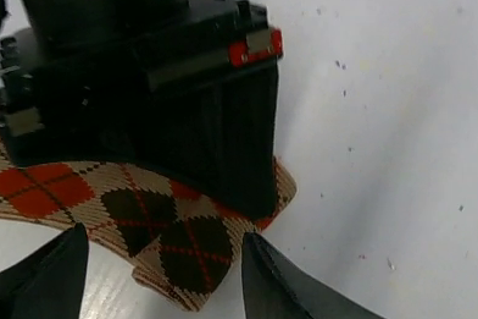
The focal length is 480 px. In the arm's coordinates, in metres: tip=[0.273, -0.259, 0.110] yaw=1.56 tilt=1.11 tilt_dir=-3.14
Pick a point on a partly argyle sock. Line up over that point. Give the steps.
Partly argyle sock: pixel (179, 237)
Going straight down, the gripper lands at: (175, 260)
Offset right in the image ≈ 0.002 m
Offset up in the image ≈ 0.011 m
Image right, in the arm's axes = (cos(yaw), sin(yaw)) = (cos(1.56), sin(1.56)) = (0.011, 1.000)
Image up, in the arm's axes = (-sin(yaw), cos(yaw)) = (-1.000, 0.011)
Move = offset right · image right + offset up · image up = 0.002 · (0.011, 1.000) + 0.011 · (-1.000, 0.011) = (-0.011, 0.002) m
Goal = tip + move = (0.273, -0.259) + (-0.011, 0.002) = (0.262, -0.257) m
Length of the move = √((-0.011)² + 0.002²) = 0.011 m
Already lined up (within 0.02 m)? 0.011 < 0.02, so yes
